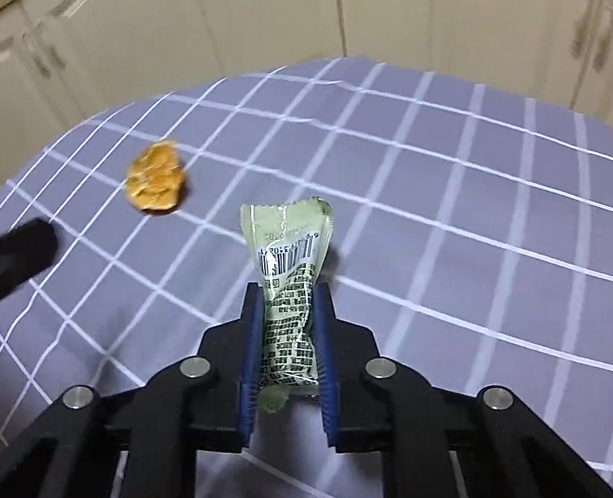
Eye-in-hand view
| the spot at pixel x=612, y=106 vs the spot at pixel x=28, y=394 nearer | the spot at pixel x=28, y=394 |
| the spot at pixel x=515, y=117 depth estimate | 181 mm |
| the spot at pixel x=378, y=268 distance to camera | 151 mm |
| distance from the spot at pixel x=612, y=106 to the spot at pixel x=498, y=354 | 649 mm |
| camera range to the spot at pixel x=498, y=354 | 124 mm |
| distance from the spot at pixel x=28, y=394 to the spot at pixel x=463, y=266 | 204 mm |
